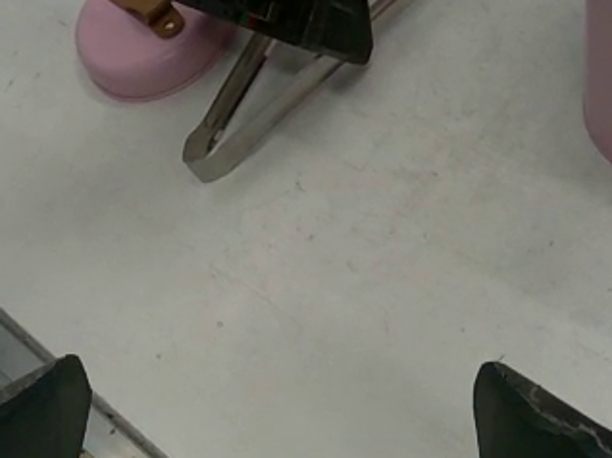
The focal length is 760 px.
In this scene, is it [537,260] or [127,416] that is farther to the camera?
[127,416]

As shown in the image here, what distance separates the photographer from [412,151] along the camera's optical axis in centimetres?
40.6

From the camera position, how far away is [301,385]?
36.5 cm

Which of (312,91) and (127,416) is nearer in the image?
(127,416)

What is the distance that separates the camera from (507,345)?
0.342 m

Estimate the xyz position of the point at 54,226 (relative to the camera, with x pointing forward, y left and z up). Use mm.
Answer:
(464, 154, 1)

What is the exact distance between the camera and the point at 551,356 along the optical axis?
1.093ft

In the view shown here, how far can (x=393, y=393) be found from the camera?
349 mm

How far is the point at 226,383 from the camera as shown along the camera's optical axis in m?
0.378

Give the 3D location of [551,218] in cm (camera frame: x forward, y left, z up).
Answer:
(36.3, -11.8, 0.5)

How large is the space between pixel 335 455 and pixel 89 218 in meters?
0.215

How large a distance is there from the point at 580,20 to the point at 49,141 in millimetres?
330

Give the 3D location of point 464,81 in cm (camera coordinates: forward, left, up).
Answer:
(41.5, -8.6, 7.9)

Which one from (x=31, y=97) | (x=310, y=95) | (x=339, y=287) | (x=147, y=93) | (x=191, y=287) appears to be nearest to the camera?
(x=339, y=287)

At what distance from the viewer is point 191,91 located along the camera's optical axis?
0.477m

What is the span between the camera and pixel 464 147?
1.300 feet

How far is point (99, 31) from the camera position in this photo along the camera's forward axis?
493 mm

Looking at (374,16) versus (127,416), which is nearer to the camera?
(127,416)

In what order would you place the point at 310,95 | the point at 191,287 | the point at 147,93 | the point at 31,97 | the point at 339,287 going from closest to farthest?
the point at 339,287
the point at 191,287
the point at 310,95
the point at 147,93
the point at 31,97

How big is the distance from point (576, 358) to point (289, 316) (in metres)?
0.140

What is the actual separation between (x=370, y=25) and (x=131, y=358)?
0.237 m

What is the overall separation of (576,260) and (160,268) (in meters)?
0.221

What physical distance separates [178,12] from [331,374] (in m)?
0.246
